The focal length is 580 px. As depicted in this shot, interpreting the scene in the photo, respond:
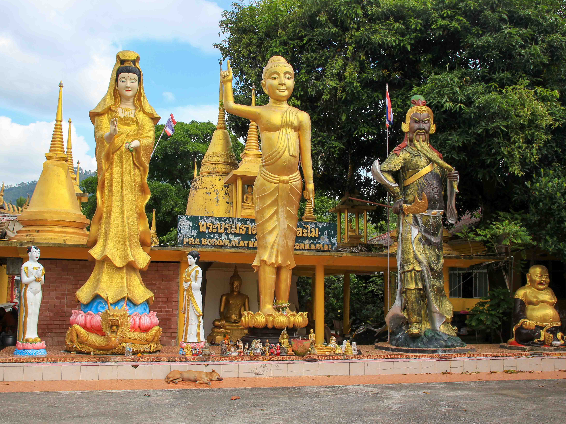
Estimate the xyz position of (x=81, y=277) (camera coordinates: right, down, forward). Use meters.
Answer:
(-3.99, 1.29, 11.34)

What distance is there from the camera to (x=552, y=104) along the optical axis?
12.3m

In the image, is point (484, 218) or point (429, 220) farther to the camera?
point (484, 218)

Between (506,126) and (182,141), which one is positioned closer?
(506,126)

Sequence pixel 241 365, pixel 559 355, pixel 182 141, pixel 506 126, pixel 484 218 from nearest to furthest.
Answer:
pixel 241 365 < pixel 559 355 < pixel 506 126 < pixel 484 218 < pixel 182 141

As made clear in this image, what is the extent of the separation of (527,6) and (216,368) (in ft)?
35.1

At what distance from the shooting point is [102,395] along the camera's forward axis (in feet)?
23.1

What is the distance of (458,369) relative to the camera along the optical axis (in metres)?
9.28

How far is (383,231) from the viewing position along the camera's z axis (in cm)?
1966

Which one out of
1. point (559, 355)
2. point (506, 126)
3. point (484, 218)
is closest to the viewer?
point (559, 355)

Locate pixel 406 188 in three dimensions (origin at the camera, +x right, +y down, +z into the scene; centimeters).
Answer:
(228, -44, 1073)

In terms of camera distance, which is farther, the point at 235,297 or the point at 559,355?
the point at 235,297

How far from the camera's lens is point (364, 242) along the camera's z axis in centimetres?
1479

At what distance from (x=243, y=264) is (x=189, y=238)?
3281mm

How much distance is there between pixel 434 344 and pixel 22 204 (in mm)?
28364

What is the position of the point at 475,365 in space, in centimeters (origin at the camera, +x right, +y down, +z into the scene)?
(308, 247, 933)

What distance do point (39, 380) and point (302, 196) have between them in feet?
36.1

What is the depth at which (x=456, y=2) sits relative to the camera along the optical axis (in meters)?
13.3

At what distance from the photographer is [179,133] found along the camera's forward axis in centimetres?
2599

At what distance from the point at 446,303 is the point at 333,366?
9.64 feet

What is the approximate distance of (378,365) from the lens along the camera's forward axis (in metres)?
9.00

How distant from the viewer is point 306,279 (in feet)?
75.4

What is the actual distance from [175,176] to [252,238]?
15.4 meters
